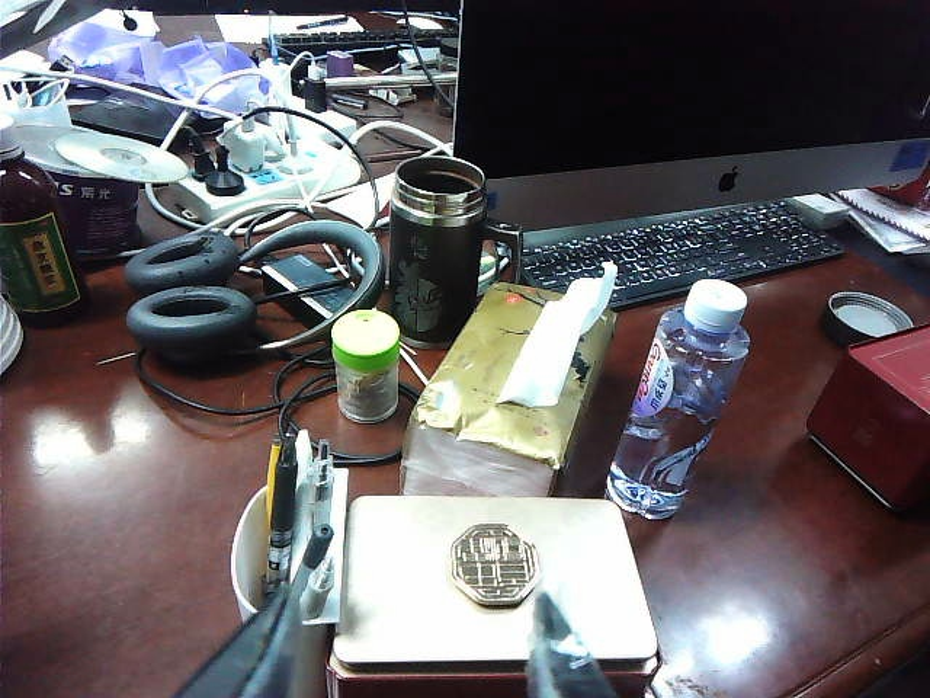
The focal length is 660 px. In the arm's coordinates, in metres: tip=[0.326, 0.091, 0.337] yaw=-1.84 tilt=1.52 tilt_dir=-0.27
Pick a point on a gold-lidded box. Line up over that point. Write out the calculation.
Gold-lidded box: pixel (494, 575)
Going straight down, the gripper lands: below the image
Gap right in the image ≈ 0.027 m
Gap up in the image ≈ 0.146 m
Image right, in the arm's axes = (cos(yaw), sin(yaw)) = (cos(-1.84), sin(-1.84)) = (-0.266, -0.964)
Image up, in the arm's axes = (-sin(yaw), cos(yaw)) = (0.964, -0.266)
Move = gap right × image right + gap up × image up = 0.027 × (-0.266, -0.964) + 0.146 × (0.964, -0.266) = (0.134, -0.065) m
New position = tip + move = (0.326, 0.091) + (0.134, -0.065) = (0.460, 0.026) m
Length of the move = √(0.134² + (-0.065)²) = 0.149 m
Lined up to begin with (within 0.02 m)? 0.149 ≥ 0.02, so no
